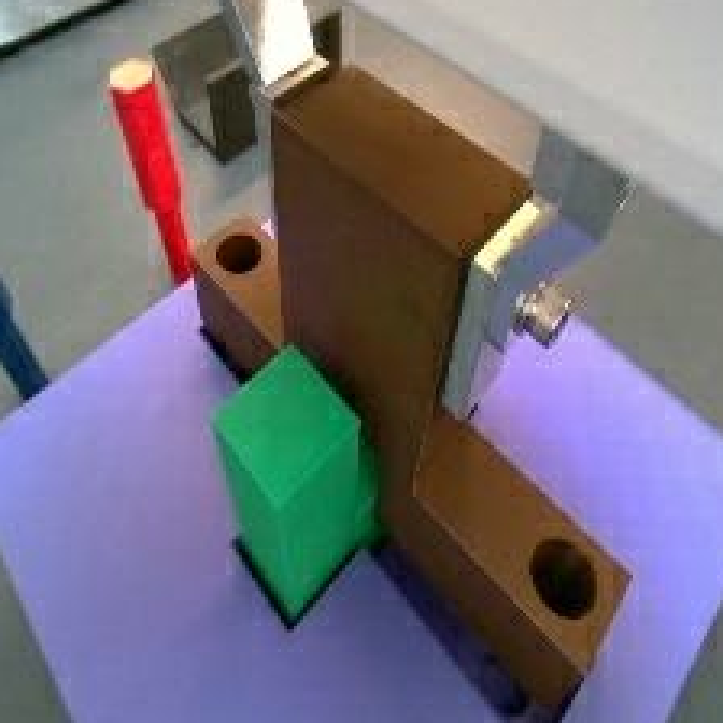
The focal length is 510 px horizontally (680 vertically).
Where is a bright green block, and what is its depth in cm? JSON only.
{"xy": [292, 472], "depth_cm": 13.1}
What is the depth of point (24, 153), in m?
0.382
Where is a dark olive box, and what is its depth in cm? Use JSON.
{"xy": [195, 101], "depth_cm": 39.8}
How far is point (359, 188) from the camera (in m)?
0.122
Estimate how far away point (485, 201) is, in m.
0.118
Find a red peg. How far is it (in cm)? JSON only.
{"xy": [153, 159], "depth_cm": 25.8}
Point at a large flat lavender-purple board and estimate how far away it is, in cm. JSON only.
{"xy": [121, 514], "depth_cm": 18.8}
